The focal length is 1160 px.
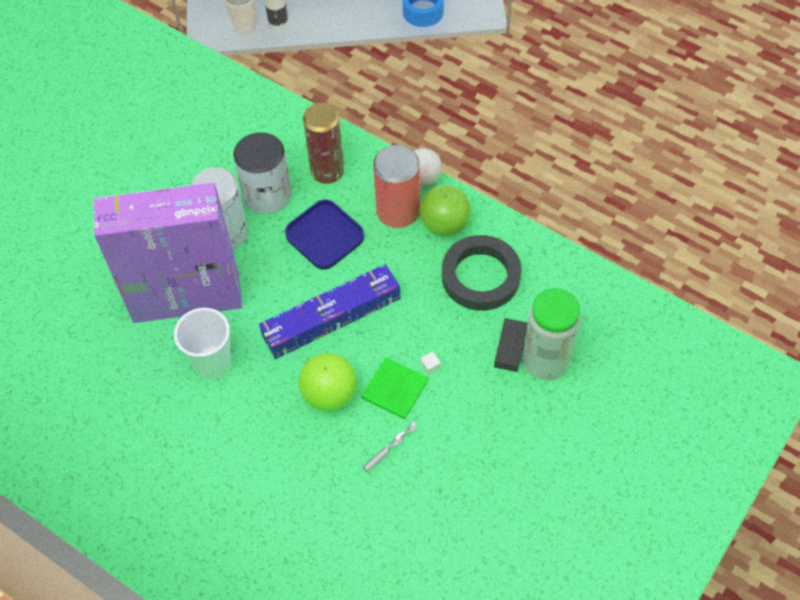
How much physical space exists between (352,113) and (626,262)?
0.746m

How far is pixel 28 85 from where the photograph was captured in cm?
187.8

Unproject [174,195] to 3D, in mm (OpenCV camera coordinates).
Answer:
(-287, -133, 1483)

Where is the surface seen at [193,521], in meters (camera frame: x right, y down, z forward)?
(-0.266, 0.285, 1.499)

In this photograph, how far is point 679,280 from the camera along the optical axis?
2527 mm

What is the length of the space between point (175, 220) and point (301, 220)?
30.0 cm

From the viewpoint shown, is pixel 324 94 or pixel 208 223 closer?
pixel 208 223

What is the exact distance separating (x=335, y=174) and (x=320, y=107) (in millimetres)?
118

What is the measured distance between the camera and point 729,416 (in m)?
1.559

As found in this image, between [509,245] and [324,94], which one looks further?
[324,94]

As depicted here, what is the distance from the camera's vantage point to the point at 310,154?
1.713m

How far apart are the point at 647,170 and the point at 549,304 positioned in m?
1.292

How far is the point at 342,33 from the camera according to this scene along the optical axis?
113.69 inches

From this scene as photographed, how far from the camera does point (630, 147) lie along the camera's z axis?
2713 millimetres

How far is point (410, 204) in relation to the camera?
1.676 m

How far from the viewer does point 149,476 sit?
5.026ft
